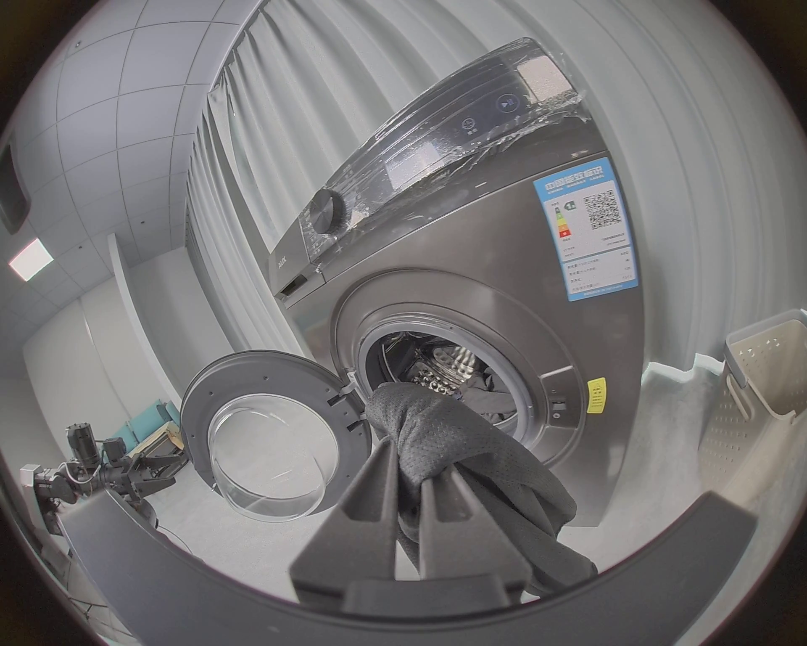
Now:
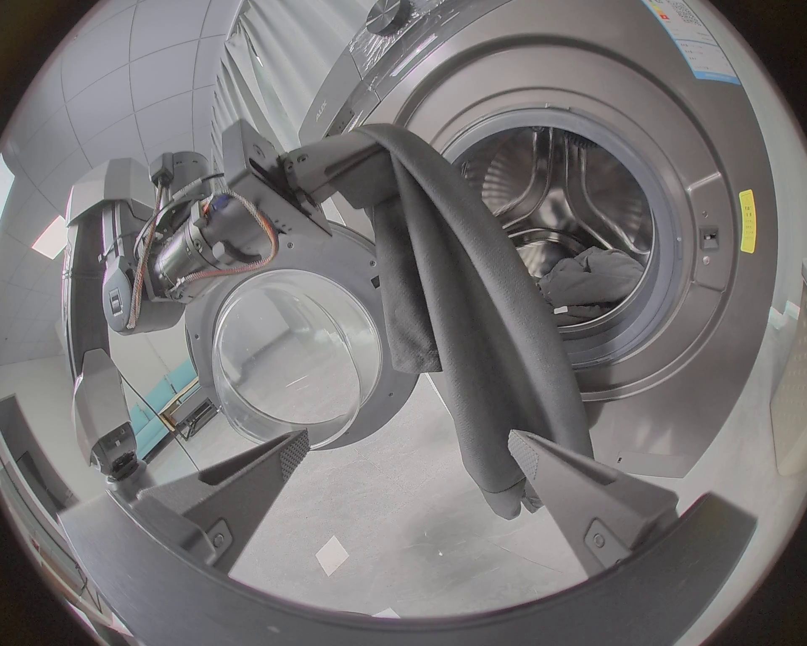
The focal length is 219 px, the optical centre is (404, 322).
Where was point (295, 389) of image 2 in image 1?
[273, 475]
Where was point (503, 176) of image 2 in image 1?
hidden
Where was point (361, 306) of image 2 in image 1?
[321, 419]
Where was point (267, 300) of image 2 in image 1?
[250, 415]
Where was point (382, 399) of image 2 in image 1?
[341, 480]
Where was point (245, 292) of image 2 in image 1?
[232, 409]
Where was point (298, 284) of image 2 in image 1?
[273, 405]
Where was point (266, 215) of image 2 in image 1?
moved
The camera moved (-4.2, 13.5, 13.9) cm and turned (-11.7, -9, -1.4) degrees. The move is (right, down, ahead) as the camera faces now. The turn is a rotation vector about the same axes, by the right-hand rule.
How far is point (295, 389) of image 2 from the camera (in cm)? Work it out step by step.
In image 1: (273, 475)
Lens distortion: too large to triangulate
Depth ≈ 36.6 cm
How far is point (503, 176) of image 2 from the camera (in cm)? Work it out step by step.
In image 1: hidden, so can't triangulate
Depth ≈ 40.8 cm
